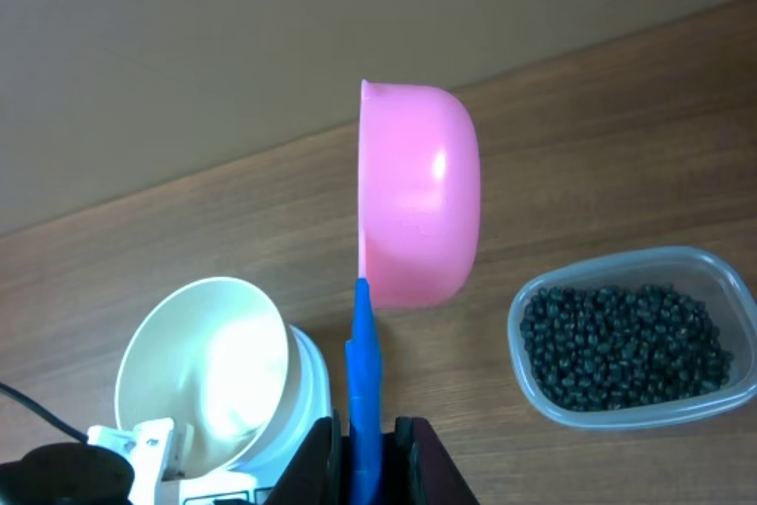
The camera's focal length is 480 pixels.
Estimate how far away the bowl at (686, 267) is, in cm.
33.8
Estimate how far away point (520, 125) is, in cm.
52.6
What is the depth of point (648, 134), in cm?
47.4
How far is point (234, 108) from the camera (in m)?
0.576
